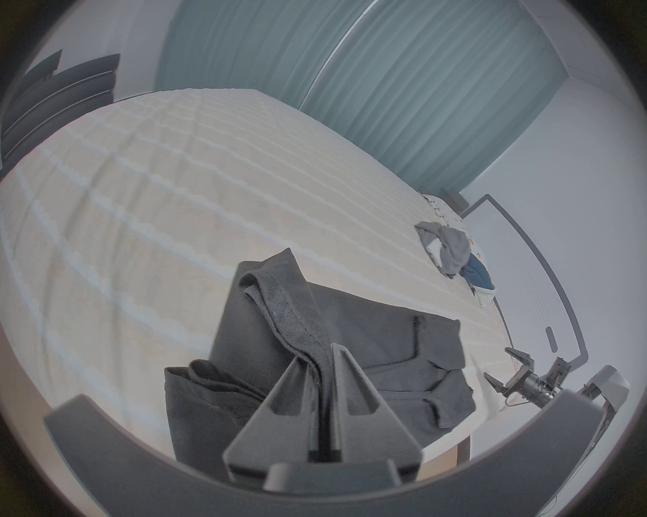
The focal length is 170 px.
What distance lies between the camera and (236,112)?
16.95 inches

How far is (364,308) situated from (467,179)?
1983 mm

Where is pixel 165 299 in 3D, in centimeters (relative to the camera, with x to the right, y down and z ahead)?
(-14.1, 3.6, 12.2)

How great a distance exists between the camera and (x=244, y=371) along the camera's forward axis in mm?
116

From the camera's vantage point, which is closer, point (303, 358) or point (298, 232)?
point (303, 358)

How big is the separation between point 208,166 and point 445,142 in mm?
1762

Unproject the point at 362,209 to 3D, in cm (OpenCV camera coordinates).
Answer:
(10.5, -12.9, 44.1)

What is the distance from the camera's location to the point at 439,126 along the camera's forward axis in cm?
104.9

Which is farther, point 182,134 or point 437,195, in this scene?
point 437,195

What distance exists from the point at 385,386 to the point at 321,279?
0.161m

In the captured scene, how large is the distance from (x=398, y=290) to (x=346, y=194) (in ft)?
0.897

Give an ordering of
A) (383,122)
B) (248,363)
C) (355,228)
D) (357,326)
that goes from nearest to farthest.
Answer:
(248,363) < (357,326) < (355,228) < (383,122)

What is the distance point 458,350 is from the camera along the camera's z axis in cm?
28.2

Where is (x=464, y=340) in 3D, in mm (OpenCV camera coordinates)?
(391, 226, 372)

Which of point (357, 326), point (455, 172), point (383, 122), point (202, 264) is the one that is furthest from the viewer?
point (455, 172)

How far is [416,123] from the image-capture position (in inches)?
42.49

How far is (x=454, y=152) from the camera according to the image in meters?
1.188

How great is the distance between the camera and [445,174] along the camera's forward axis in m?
1.355

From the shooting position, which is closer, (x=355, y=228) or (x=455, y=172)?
(x=355, y=228)

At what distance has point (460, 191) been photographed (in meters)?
1.457

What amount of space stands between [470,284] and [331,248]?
0.789m

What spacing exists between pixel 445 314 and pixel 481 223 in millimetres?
1323

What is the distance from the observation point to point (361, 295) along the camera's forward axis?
0.858 feet
